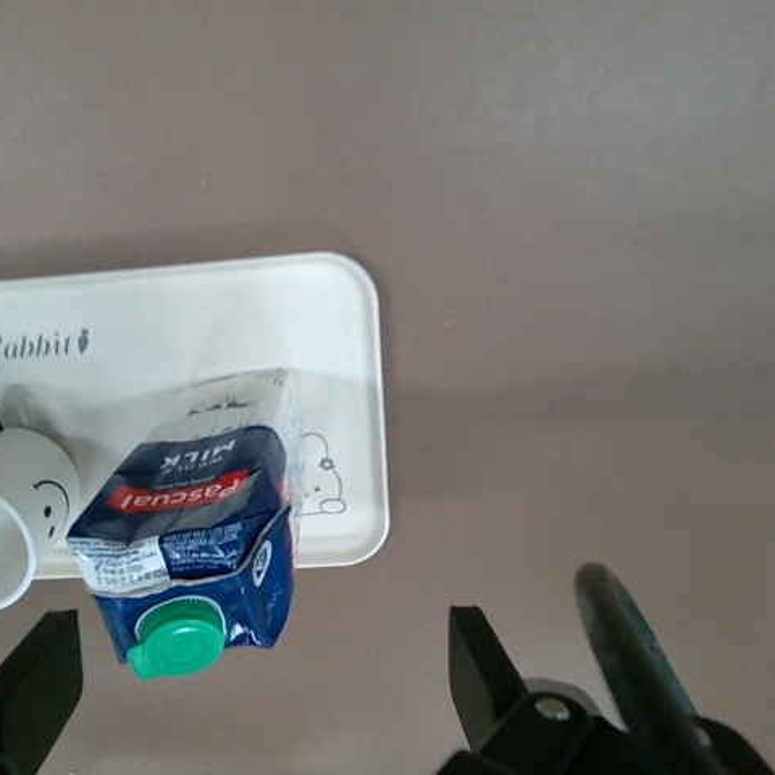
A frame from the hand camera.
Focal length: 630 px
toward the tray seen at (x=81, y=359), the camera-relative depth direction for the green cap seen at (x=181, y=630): farther
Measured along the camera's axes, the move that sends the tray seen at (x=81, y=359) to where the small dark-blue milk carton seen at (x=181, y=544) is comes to 11 centimetres to the right, 8 centimetres down and 19 centimetres back.
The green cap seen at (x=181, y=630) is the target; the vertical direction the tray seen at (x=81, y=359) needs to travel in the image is down.
